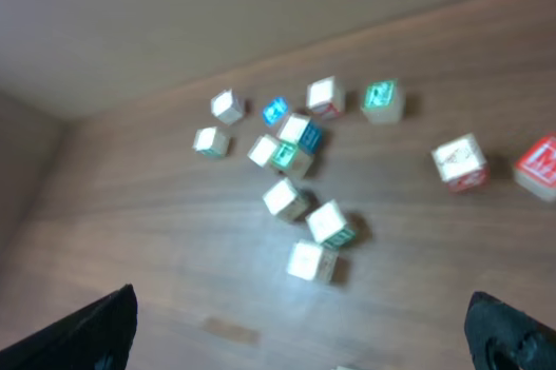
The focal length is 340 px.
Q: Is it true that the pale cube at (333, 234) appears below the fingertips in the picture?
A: No
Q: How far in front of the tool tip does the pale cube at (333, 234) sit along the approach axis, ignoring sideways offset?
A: Approx. 0.193m
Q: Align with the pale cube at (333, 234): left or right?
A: Right
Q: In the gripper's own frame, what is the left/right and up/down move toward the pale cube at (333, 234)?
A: Right 0.028m and down 0.102m
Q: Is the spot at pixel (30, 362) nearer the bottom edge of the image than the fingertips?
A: Yes
